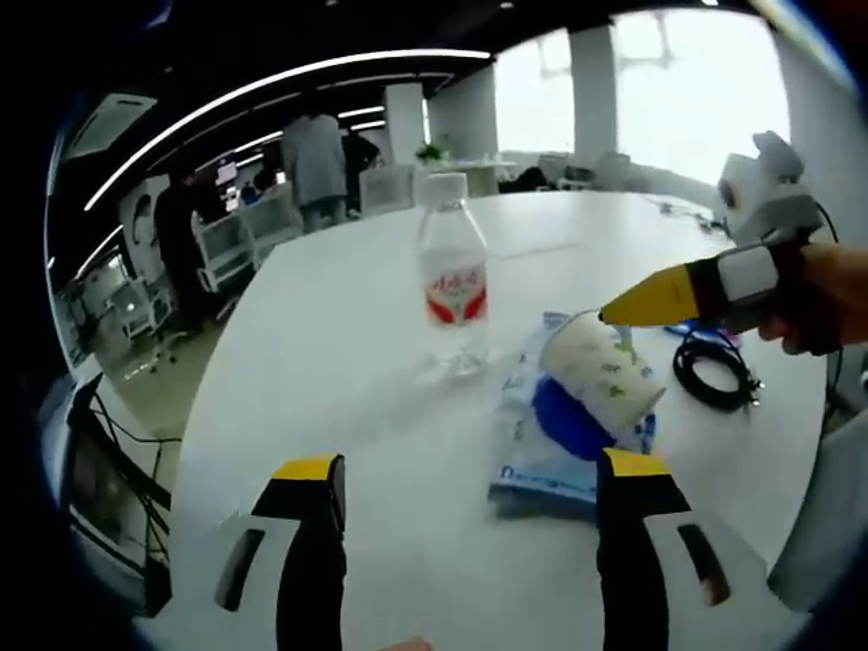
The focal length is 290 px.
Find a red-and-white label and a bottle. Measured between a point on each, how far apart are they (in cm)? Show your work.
Red-and-white label: pixel (456, 297), depth ≈ 21.6 cm
Bottle: pixel (450, 243), depth ≈ 19.8 cm
Gap in the image plane ≈ 3.7 cm
Depth gap = 21.6 - 19.8 = 1.8 cm
Total distance = √(gap in the image plane² + depth gap²) = √(3.7² + 1.8²) = 4.1 cm
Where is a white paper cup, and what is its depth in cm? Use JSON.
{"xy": [598, 366], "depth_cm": 17.4}
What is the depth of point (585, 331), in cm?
18.8
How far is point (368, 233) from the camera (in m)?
0.719
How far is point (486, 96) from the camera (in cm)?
346.6
